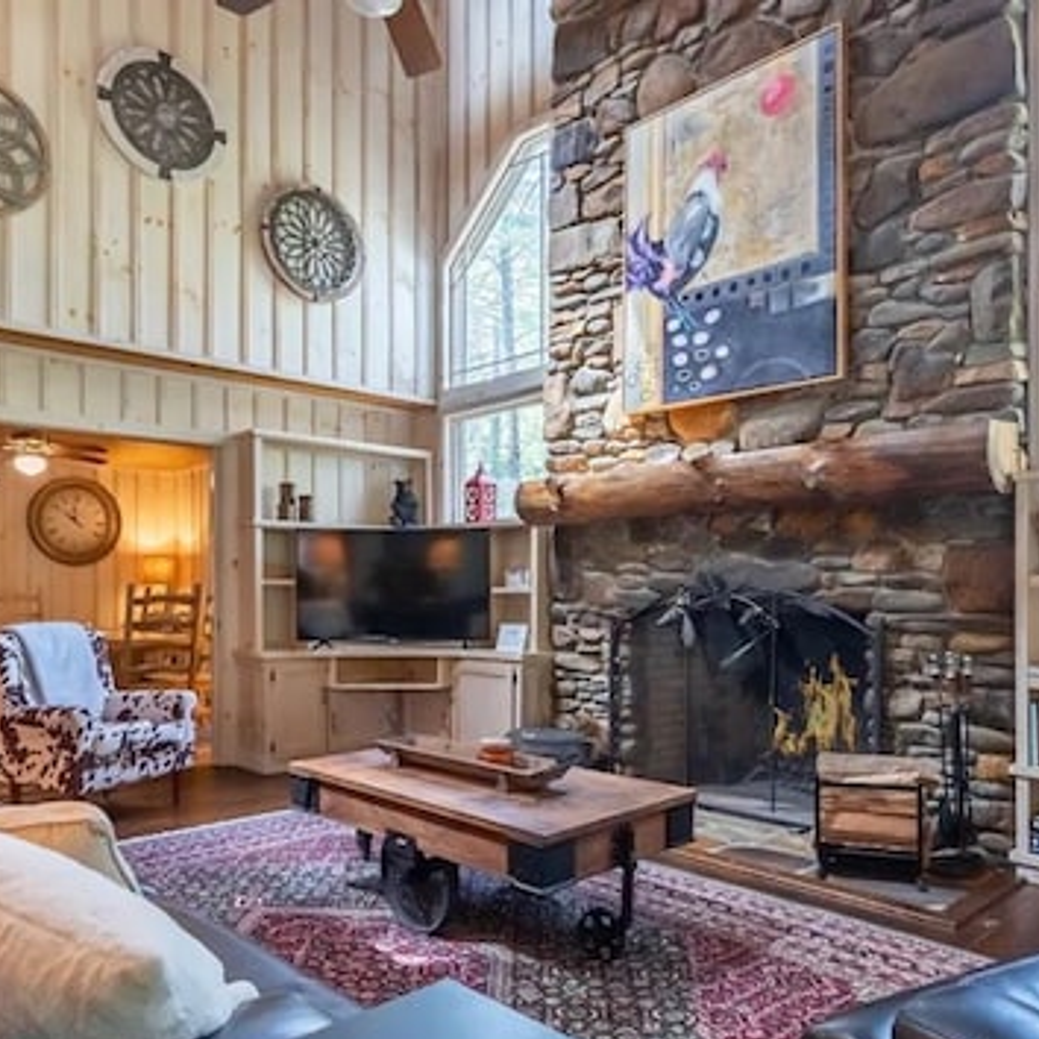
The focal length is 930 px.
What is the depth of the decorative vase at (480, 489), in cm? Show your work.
Endpoints: (480, 462), (480, 523)
Actual span ≈ 37.4 cm
Span in pixels = 523 - 462 = 61 px
Distance = focal length · actual span / span in pixels = 930 · 37.4 / 61 = 570.2 cm
